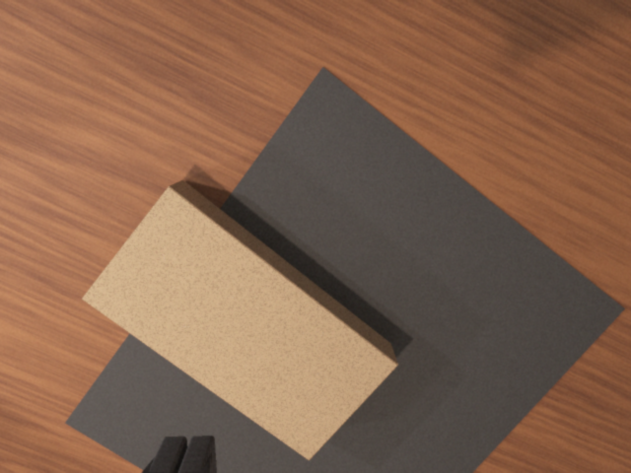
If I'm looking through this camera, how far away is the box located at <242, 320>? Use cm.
I'd say 37.8 centimetres.
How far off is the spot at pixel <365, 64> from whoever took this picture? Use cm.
Depth: 37.7 centimetres.
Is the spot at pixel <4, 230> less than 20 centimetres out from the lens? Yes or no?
no
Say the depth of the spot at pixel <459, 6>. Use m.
Estimated at 0.368 metres.
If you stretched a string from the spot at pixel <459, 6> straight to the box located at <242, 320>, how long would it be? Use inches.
Straight line: 11.2 inches.
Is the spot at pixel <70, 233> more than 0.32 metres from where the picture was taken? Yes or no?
yes
